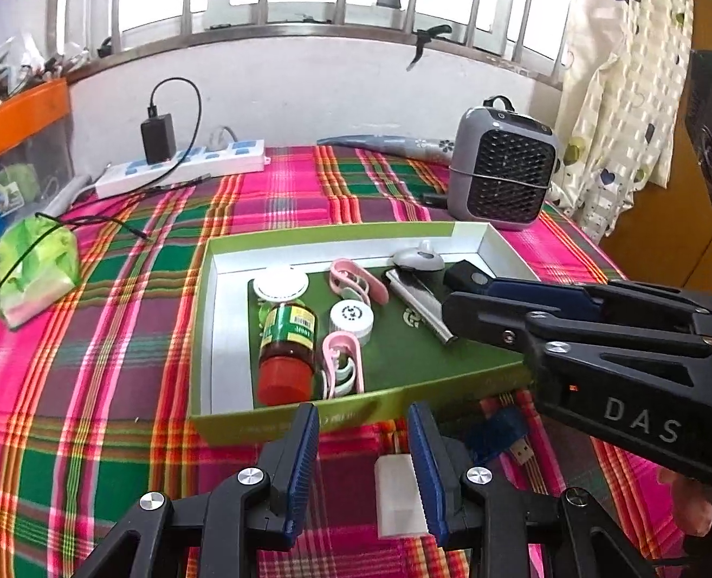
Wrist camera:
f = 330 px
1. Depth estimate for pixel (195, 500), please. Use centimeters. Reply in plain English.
Its depth is about 6.5 centimeters.
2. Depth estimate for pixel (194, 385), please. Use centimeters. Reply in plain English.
Its depth is about 14.4 centimeters.
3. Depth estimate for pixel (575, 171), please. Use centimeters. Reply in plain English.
Its depth is about 55.8 centimeters.
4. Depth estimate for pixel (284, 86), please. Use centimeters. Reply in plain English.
Its depth is about 52.8 centimeters.
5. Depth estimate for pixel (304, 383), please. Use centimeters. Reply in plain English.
Its depth is about 15.6 centimeters.
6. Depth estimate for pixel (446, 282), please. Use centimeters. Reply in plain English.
Its depth is about 24.9 centimeters.
